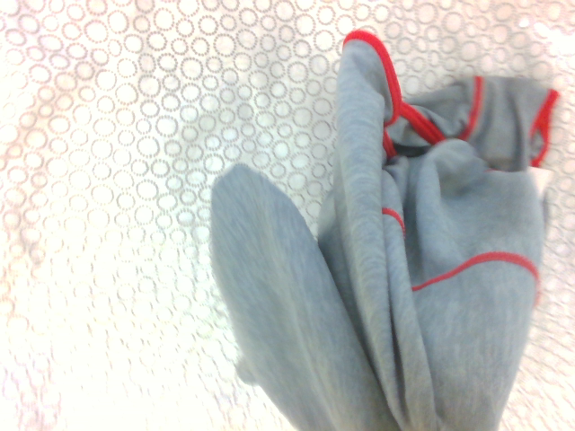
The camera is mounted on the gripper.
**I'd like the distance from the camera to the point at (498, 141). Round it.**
14in

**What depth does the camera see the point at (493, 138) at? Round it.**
14in

